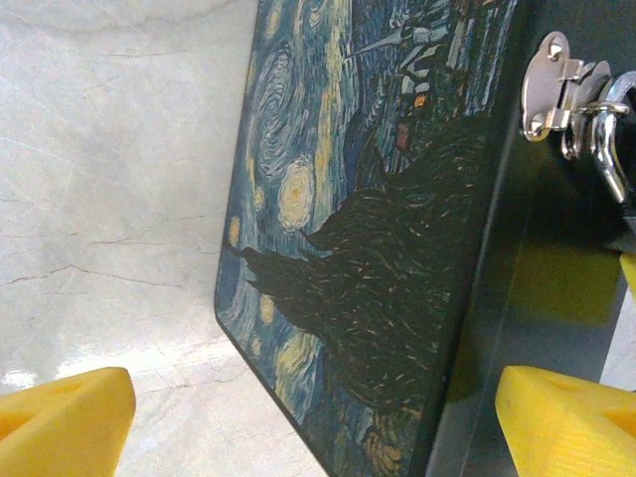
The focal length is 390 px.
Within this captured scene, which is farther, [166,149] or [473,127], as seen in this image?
[166,149]

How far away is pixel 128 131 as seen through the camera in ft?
0.680

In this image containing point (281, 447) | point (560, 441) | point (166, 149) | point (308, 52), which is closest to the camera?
point (560, 441)

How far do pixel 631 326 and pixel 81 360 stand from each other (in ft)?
2.124

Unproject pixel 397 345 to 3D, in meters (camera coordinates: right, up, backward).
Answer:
(0.022, -0.028, -0.103)

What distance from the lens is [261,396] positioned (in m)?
0.280

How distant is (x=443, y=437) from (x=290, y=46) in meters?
0.162

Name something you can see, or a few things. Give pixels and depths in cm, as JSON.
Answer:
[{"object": "swirling blue-and-yellow night sky", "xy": [368, 249], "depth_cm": 11.6}]

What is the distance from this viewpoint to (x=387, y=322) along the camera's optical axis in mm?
107

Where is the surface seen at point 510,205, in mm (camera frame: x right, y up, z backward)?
(45, 8, -88)

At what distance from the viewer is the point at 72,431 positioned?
71 millimetres

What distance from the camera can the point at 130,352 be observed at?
23.2cm

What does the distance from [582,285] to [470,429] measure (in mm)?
54

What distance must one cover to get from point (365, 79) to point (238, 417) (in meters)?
0.242

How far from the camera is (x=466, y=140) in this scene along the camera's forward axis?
89 millimetres

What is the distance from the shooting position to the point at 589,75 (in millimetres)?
89

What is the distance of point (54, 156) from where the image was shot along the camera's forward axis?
19.4 centimetres

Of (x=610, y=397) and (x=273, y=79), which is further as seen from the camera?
(x=273, y=79)
